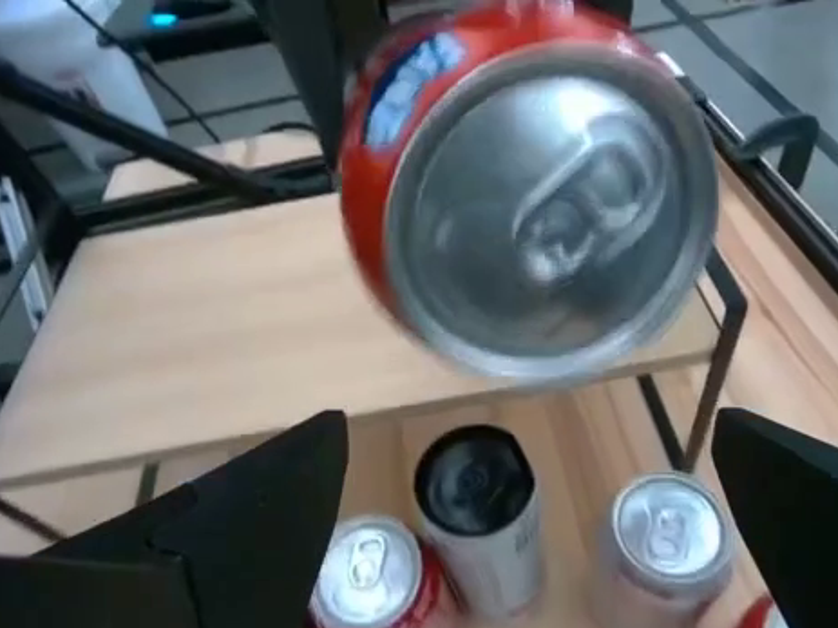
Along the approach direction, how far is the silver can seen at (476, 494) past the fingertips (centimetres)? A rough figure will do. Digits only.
12

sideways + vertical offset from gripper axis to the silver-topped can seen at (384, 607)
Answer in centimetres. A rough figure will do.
5 left, then 15 down

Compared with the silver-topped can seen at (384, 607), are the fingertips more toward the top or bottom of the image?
top

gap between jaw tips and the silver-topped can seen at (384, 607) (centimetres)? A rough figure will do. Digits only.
19

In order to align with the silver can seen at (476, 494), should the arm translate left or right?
left

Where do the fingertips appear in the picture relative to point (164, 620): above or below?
above

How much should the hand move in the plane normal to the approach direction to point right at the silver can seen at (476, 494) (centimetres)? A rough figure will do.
1 left, then 11 down

